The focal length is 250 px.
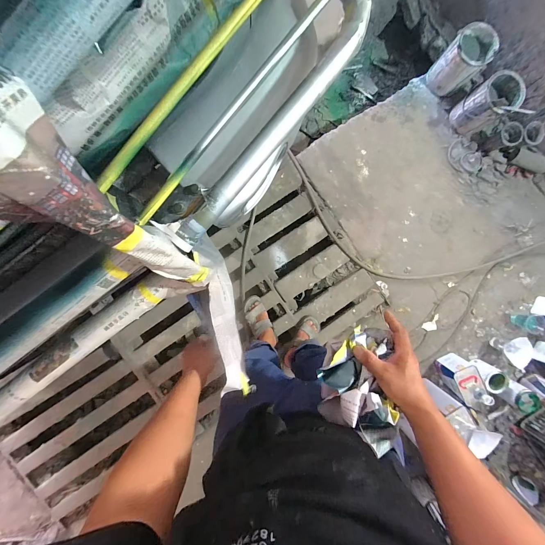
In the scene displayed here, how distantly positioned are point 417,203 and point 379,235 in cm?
26.0

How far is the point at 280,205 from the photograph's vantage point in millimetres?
1260

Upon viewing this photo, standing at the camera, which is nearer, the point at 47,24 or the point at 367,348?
the point at 47,24

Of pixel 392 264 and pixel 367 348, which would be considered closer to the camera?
pixel 367 348

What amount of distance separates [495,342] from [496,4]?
5.171 feet

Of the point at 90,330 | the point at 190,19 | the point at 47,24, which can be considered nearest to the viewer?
the point at 47,24

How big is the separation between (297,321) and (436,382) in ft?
2.941

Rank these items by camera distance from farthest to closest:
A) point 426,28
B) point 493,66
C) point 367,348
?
point 426,28 → point 493,66 → point 367,348

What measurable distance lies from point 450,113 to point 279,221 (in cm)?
101.4

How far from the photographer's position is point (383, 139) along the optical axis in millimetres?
1257

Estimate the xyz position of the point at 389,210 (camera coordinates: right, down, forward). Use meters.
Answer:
(0.595, -0.314, 1.294)

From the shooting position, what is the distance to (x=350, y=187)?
126.3cm

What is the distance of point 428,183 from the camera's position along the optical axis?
1303mm

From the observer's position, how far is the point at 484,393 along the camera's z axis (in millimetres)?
1226

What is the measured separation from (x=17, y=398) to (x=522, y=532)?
798 mm

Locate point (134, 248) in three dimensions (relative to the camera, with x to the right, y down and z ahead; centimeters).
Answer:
(-15.7, -2.7, 29.0)

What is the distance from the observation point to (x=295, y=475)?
271 mm

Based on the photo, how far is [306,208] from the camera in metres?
1.273

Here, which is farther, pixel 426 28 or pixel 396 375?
pixel 426 28

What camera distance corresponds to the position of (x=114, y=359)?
4.107 feet

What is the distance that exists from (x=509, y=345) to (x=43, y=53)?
6.173ft

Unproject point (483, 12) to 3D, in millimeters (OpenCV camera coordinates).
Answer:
(927, -1143, 1118)

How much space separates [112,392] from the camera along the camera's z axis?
1.475 meters
